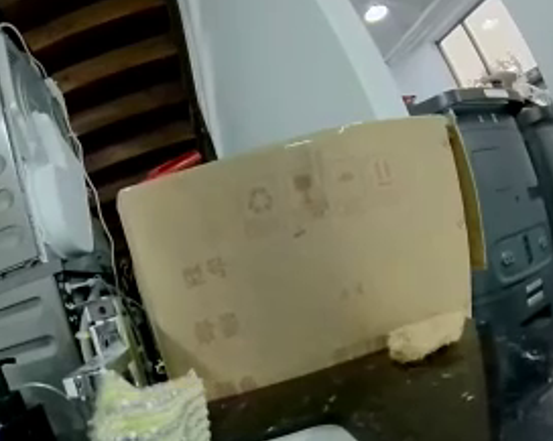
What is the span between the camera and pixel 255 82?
1.287m

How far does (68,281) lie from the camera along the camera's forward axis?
567 millimetres

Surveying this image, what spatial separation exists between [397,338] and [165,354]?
0.303 metres

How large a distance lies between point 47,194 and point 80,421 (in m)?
0.549

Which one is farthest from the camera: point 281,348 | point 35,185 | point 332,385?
point 35,185

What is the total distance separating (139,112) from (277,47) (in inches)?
42.20

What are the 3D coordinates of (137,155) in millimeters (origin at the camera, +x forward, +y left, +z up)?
(1912, 870, 464)

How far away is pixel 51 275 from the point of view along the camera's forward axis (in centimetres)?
52.1

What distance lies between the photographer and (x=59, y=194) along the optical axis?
2.064 feet

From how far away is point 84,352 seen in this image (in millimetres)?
519

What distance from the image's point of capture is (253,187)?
0.392 meters

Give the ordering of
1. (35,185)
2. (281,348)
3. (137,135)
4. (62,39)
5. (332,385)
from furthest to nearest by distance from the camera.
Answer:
(137,135)
(62,39)
(35,185)
(281,348)
(332,385)

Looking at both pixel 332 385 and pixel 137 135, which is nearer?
pixel 332 385

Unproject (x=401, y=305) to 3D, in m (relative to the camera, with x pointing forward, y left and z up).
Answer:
(0.439, -0.181, -0.111)

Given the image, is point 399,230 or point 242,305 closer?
point 242,305

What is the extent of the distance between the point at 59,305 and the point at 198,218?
415 millimetres

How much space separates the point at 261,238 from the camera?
1.275 ft

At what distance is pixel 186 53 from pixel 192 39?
0.104 m

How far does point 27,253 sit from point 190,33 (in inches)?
60.93

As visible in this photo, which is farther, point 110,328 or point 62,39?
point 62,39

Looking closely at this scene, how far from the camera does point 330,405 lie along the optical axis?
29.4 centimetres

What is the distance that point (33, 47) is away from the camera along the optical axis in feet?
3.926

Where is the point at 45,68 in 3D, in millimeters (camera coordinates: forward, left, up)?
(1344, 1128, 919)
